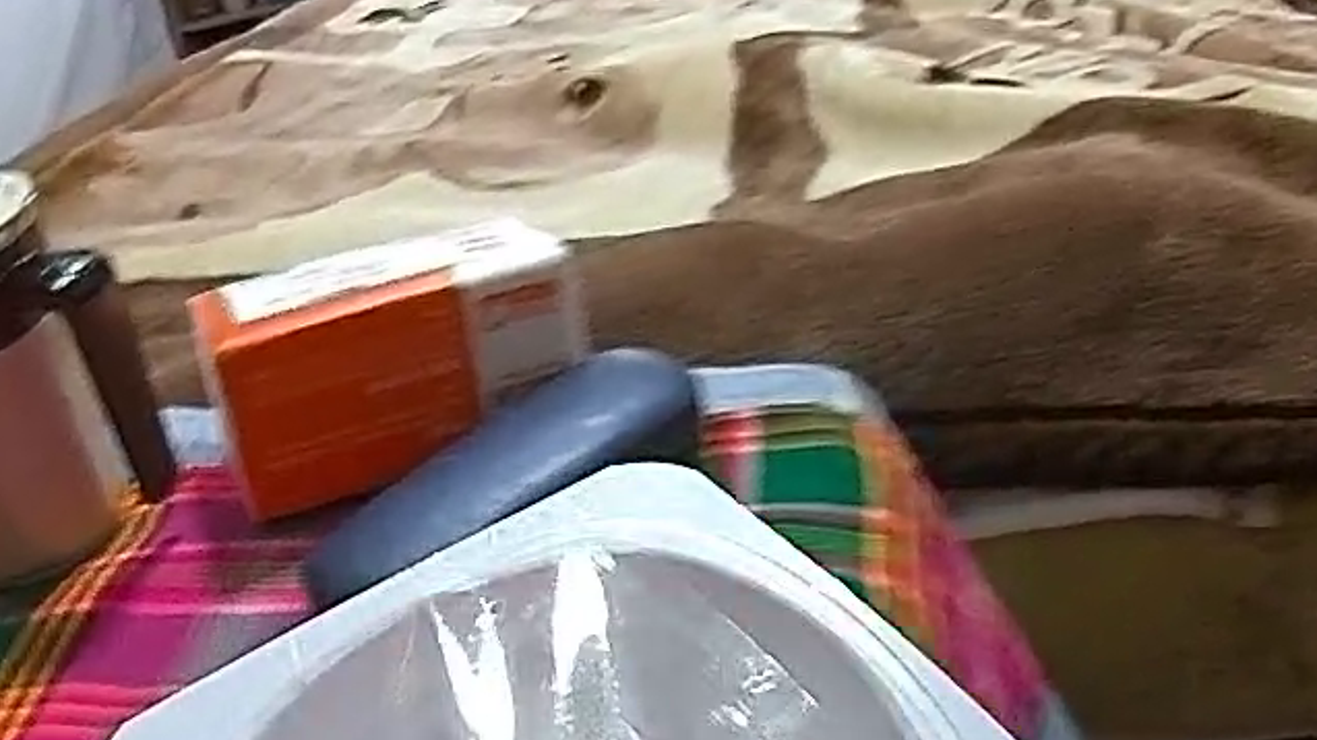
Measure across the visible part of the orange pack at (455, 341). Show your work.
Real size ~ 12.8 cm
Edge pixels: (219, 411), (584, 304)
Size in the image = sqrt((584 - 219)**2 + (411 - 304)**2) = 380 px
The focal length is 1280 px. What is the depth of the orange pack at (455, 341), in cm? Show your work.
Depth = focal length * real size / size in the image = 1280 * 12.8 / 380 = 43.1 cm
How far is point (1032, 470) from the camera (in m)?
0.584
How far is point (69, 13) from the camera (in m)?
2.076
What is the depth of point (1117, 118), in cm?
69.6
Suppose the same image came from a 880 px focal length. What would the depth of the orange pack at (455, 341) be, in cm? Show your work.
Depth = focal length * real size / size in the image = 880 * 12.8 / 380 = 29.6 cm
